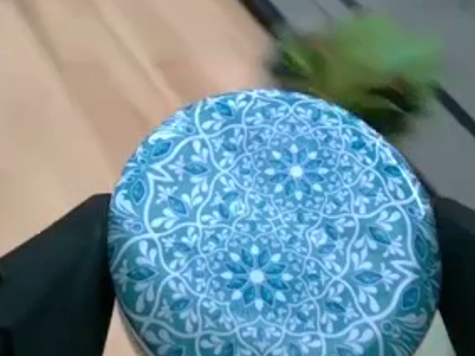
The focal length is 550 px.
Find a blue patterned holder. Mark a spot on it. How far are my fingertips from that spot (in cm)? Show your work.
Where the fingertips would meet: pixel (279, 225), depth: about 10.9 cm
Blue patterned holder: pixel (269, 249), depth: about 9.2 cm
Forward = object depth - fingertip depth = 9.2 - 10.9 = -1.7 cm
Right of the fingertips: about -0.3 cm
Down from the fingertips: about 0.1 cm
Total distance = sqrt(forward^2 + right^2 + down^2) = sqrt((-1.7)^2 + (-0.3)^2 + 0.1^2) = 1.7 cm
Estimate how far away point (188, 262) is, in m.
0.090
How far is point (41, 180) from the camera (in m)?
0.446
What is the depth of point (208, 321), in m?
0.086
